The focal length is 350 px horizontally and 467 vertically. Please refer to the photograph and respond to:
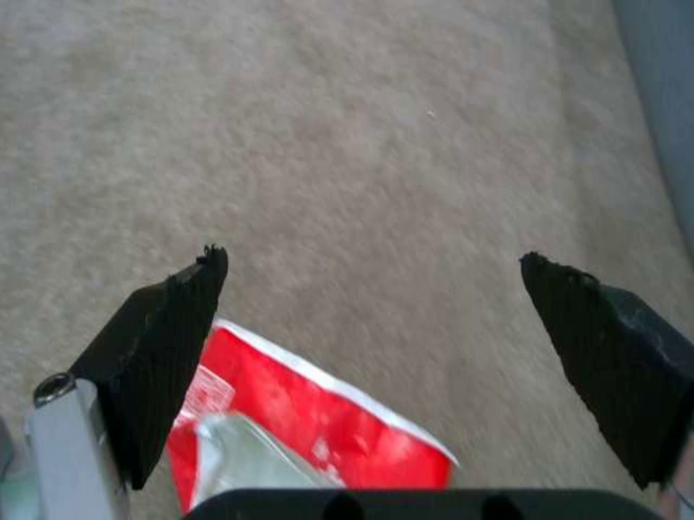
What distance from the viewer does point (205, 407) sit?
0.635 feet

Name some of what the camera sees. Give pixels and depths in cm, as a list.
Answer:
- wrapper (311,425): 20.5 cm

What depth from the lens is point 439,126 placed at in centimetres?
38.8

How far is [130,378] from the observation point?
7.4cm

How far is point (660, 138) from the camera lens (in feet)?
1.45

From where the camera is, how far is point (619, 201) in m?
0.38

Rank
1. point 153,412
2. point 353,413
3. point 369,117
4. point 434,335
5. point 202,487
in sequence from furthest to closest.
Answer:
point 369,117
point 434,335
point 353,413
point 202,487
point 153,412

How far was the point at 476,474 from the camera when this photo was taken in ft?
0.73

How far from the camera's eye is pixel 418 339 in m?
0.26

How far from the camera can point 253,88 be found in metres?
0.36

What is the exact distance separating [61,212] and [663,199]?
591mm

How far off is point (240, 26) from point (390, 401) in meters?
0.36

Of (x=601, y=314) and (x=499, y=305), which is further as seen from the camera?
(x=499, y=305)

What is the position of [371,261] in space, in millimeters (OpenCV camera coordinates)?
(21, 0, 287)

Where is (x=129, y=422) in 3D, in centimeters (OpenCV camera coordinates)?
(-4.6, 2.5, 7.3)

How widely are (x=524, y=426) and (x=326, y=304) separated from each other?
15.4 cm

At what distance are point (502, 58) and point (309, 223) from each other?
0.36 meters

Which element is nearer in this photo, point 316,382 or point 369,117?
point 316,382
